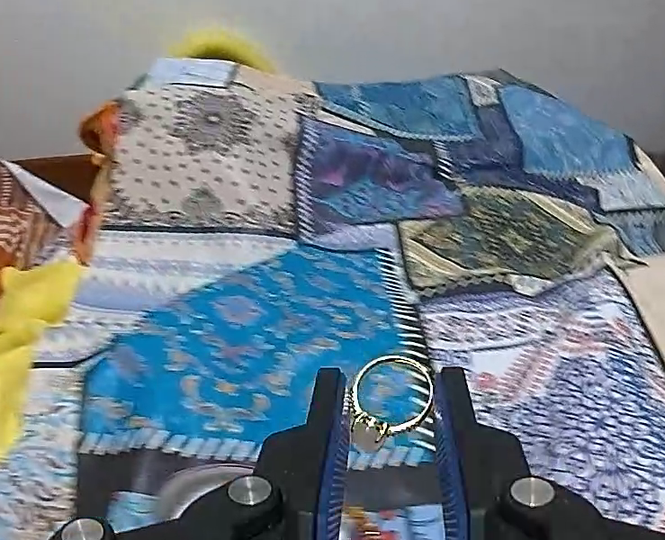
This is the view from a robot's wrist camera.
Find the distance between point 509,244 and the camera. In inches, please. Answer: 20.8 in
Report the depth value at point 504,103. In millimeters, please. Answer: 832 mm
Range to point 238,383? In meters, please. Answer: 0.339 m
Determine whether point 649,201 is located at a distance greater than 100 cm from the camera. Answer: nope
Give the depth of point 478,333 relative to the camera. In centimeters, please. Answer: 38.9 cm
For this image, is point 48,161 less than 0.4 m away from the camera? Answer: nope
